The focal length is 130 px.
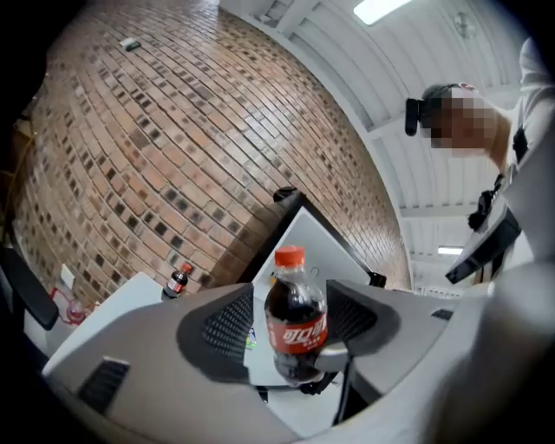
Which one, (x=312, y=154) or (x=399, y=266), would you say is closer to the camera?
(x=312, y=154)

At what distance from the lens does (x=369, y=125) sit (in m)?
1.151

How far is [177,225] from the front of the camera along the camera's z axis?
1.320ft

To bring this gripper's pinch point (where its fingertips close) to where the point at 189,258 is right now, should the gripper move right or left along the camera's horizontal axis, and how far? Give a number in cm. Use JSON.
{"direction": "left", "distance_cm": 38.5}

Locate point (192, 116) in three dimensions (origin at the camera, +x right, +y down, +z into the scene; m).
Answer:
(-0.411, -0.437, 0.409)

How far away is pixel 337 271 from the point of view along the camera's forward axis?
48.8 centimetres

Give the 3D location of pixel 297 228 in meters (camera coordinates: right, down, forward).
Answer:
(0.026, 0.032, 0.352)

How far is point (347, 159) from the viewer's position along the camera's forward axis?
3.080 ft

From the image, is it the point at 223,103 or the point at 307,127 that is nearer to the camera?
the point at 223,103

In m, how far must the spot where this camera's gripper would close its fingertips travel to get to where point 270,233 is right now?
0.135

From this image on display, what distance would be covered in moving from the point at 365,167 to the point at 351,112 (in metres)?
0.597

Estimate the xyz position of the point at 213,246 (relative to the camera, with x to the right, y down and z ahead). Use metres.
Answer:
(-0.293, 0.119, 0.471)

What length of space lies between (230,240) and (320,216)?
0.391 meters

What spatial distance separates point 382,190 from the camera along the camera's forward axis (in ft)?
4.337

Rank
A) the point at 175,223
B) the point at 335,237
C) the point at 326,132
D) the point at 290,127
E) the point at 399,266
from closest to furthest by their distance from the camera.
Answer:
the point at 335,237 → the point at 175,223 → the point at 290,127 → the point at 326,132 → the point at 399,266

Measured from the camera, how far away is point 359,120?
1.084 meters

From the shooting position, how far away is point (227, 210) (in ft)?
1.652

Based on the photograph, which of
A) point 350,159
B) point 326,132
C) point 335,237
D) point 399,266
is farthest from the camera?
point 399,266

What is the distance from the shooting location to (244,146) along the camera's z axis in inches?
21.07

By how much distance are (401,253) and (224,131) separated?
292.1cm

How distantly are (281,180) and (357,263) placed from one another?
19.22 inches

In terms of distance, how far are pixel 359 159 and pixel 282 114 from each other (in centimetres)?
79.9

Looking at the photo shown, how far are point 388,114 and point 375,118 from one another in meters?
0.157

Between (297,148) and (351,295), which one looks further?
(297,148)

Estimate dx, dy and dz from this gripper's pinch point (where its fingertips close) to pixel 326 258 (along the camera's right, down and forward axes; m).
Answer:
(0.128, 0.094, 0.325)

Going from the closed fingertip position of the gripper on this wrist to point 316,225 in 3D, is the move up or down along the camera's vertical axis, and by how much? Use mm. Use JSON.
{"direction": "up", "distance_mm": 35}

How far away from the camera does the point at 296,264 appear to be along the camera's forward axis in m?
0.114
